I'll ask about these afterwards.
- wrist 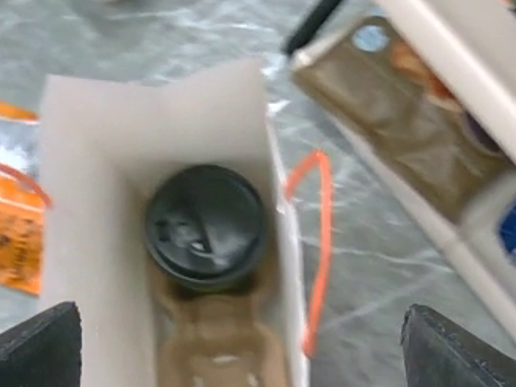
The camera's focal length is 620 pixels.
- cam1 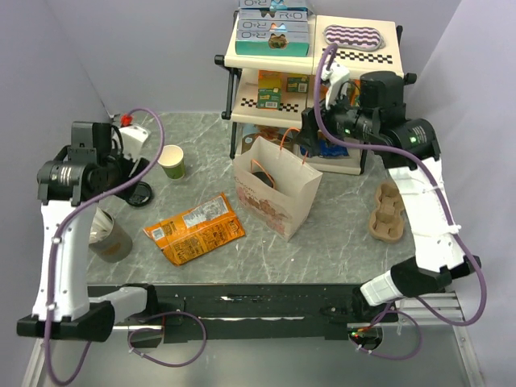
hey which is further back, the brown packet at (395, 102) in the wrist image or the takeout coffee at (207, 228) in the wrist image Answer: The brown packet.
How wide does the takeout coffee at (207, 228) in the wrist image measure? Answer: 86 millimetres.
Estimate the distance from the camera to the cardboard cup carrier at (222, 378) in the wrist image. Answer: 524 millimetres.
